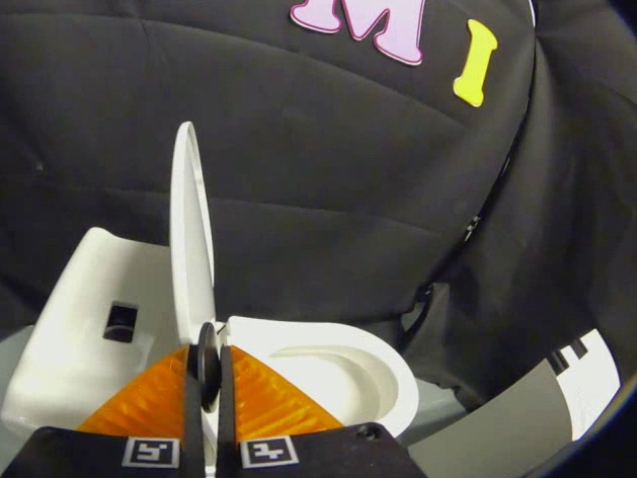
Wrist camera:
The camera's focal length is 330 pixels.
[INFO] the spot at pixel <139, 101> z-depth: 19.8 inches
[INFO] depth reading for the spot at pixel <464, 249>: 48.2 inches
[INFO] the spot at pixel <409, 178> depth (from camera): 36.0 inches
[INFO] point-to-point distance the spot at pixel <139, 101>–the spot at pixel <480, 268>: 48.9 inches
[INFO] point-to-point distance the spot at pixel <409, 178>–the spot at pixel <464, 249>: 19.8 inches
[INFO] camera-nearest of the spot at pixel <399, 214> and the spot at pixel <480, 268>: The spot at pixel <399, 214>
